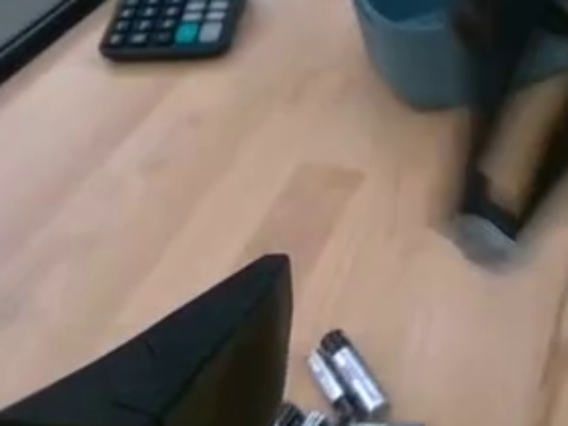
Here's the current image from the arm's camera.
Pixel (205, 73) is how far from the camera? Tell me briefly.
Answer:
It's roughly 56.3 cm from the lens.
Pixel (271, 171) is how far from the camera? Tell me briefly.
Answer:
It's roughly 45.9 cm from the lens.
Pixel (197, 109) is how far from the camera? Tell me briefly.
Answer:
It's roughly 52.7 cm from the lens.
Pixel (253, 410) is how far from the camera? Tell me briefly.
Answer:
It's roughly 8.8 cm from the lens.
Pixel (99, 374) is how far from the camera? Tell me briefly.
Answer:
It's roughly 7.0 cm from the lens.
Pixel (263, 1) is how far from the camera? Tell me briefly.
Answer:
It's roughly 63.5 cm from the lens.
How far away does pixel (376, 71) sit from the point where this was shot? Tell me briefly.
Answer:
It's roughly 51.9 cm from the lens.
